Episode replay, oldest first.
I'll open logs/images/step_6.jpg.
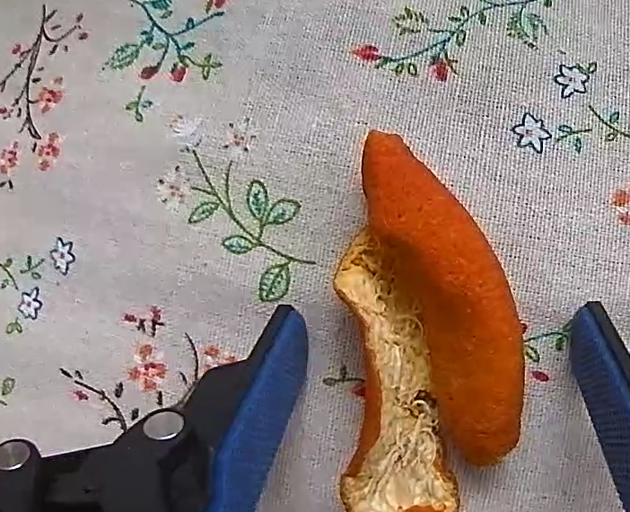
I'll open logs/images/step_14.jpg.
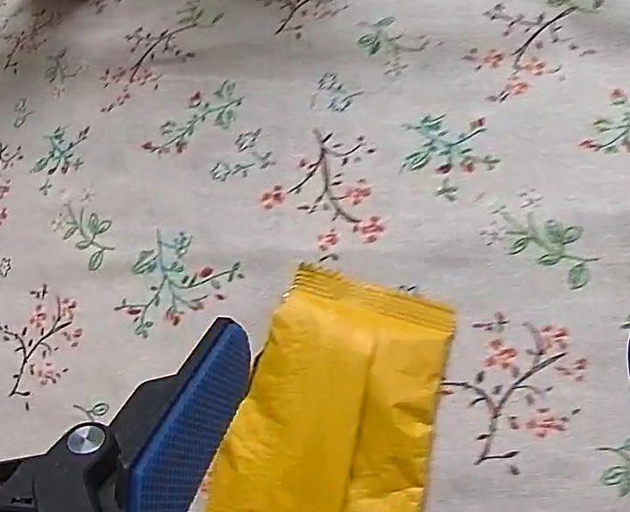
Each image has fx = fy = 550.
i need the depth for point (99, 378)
21.6 cm
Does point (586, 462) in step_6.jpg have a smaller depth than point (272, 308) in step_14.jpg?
Yes
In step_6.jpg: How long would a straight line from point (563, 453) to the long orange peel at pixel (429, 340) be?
4.3 cm
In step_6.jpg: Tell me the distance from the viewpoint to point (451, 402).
10.6 cm
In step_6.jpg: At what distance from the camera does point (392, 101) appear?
12.8 cm
